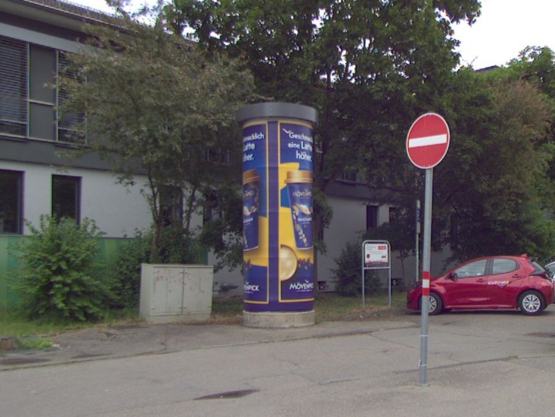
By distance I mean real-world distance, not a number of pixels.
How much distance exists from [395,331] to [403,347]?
5.79 ft

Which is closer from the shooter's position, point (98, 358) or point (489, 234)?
point (98, 358)

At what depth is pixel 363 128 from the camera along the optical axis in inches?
615

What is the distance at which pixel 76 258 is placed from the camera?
12.1 meters

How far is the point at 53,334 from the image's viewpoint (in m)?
10.8

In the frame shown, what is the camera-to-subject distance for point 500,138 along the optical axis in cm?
1845

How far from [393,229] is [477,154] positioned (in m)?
4.18

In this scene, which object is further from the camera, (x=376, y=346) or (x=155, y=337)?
(x=155, y=337)

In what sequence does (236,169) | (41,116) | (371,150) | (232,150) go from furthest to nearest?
(41,116)
(371,150)
(236,169)
(232,150)

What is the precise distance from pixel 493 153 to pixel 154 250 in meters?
11.0

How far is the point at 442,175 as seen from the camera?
20275 mm

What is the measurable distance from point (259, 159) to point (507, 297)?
727cm

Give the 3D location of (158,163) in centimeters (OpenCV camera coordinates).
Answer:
(-253, -91, 1328)

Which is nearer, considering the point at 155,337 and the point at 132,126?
the point at 155,337

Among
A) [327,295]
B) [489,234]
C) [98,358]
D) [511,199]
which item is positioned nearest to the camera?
[98,358]

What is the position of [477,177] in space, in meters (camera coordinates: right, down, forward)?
(6.46, -0.99, 18.78)

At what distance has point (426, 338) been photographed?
988cm

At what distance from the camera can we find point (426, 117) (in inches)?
262

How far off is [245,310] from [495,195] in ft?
34.4

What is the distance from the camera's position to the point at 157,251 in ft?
46.9

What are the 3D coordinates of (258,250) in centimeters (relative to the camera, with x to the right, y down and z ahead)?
(-35, 78, 1153)

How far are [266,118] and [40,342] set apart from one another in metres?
5.44

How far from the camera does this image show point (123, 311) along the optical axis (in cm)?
1318
